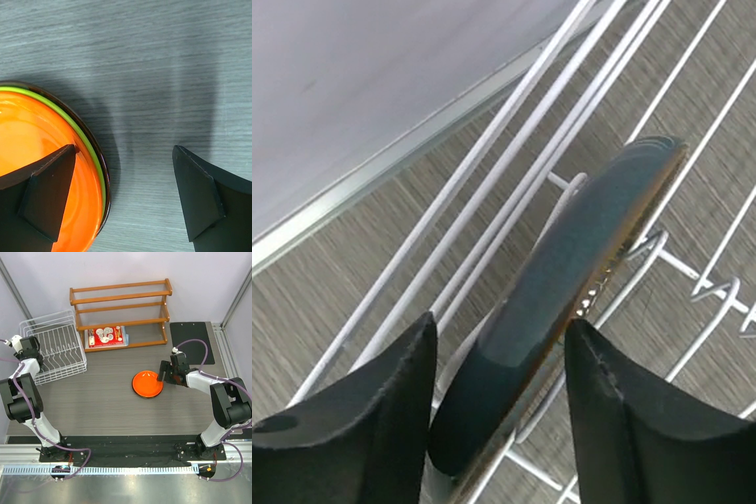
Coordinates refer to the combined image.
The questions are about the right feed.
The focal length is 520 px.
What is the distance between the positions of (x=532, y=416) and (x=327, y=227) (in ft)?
0.417

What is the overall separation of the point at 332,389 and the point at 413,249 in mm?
151

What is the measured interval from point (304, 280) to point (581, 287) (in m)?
0.160

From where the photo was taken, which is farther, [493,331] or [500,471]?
[500,471]

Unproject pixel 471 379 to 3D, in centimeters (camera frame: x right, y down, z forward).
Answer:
(-0.7, 3.0, 12.0)

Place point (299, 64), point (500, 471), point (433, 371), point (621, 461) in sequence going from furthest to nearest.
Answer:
point (500, 471), point (299, 64), point (433, 371), point (621, 461)

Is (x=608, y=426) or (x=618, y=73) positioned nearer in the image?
(x=608, y=426)

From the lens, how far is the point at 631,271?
0.248 metres

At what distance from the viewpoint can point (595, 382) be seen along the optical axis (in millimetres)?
109

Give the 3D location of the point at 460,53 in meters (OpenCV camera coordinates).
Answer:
(-0.020, -0.092, 0.243)

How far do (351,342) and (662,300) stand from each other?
5.80 inches

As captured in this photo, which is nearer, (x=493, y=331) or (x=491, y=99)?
(x=493, y=331)

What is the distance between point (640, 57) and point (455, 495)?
224 millimetres

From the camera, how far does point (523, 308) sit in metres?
0.119

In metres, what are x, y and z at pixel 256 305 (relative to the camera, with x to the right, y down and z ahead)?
(-0.111, 0.024, 0.234)

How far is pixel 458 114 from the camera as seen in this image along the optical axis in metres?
0.252

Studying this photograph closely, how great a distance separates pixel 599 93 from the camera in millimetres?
258

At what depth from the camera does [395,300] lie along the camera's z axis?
0.239 metres

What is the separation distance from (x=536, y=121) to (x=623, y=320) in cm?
10.5

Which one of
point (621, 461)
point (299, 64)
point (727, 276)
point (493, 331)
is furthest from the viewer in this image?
point (727, 276)

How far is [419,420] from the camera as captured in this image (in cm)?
12.6

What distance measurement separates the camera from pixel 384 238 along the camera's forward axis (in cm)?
24.2

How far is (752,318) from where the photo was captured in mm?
250
